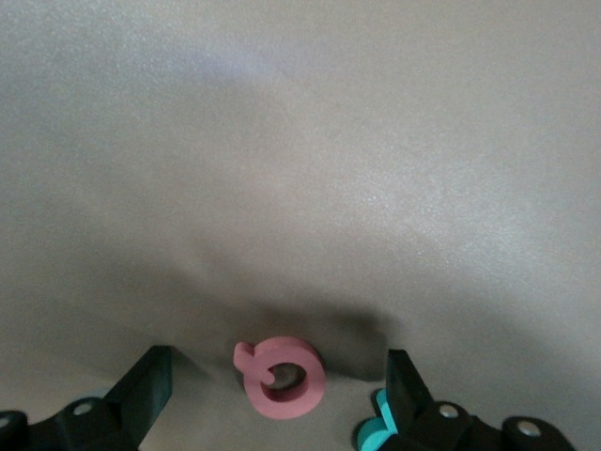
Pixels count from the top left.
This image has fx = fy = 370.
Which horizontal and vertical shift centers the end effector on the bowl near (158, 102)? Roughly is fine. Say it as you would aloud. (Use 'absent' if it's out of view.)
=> absent
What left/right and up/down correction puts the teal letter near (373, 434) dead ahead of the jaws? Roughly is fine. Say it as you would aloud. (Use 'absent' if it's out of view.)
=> Right four centimetres / down two centimetres
